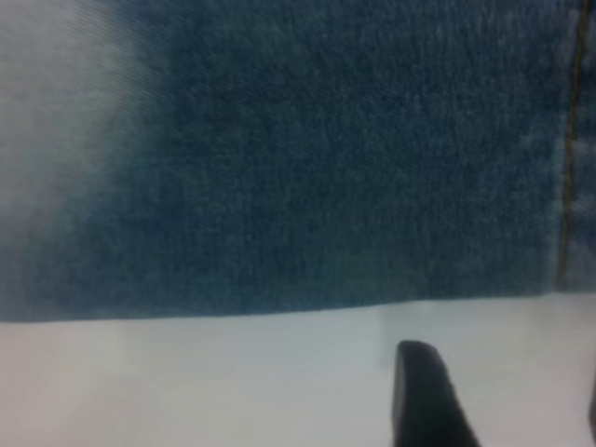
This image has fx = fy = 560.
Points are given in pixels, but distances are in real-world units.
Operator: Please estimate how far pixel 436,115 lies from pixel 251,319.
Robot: Close to 81 mm.
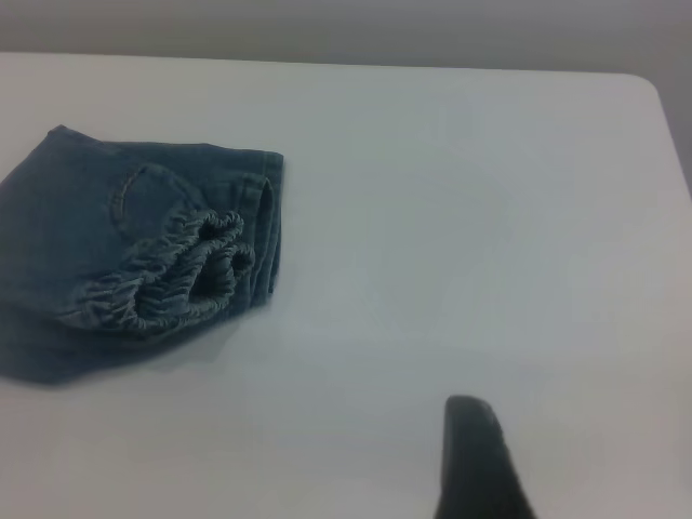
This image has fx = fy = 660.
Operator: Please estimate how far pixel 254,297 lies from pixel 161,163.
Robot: Close to 176 mm.
